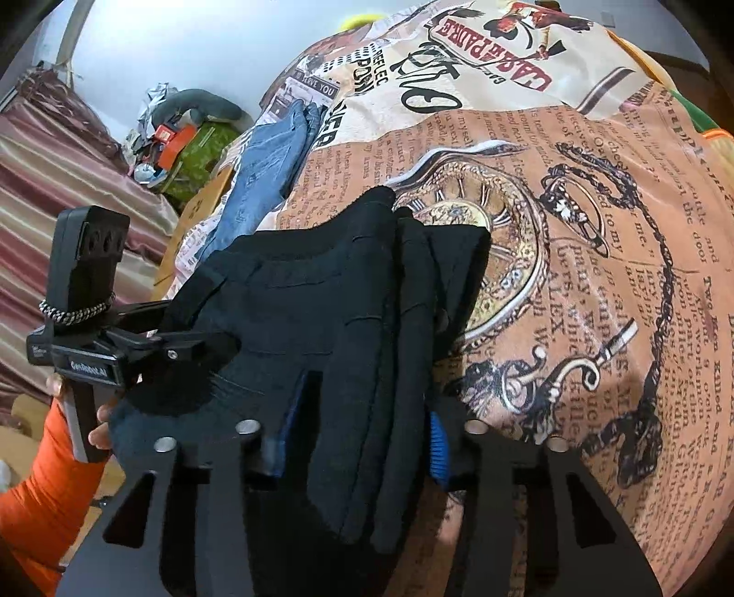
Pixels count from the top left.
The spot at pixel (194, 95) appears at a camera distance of 105 cm.
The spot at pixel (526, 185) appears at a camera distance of 13 cm.
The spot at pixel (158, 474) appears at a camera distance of 5 cm.
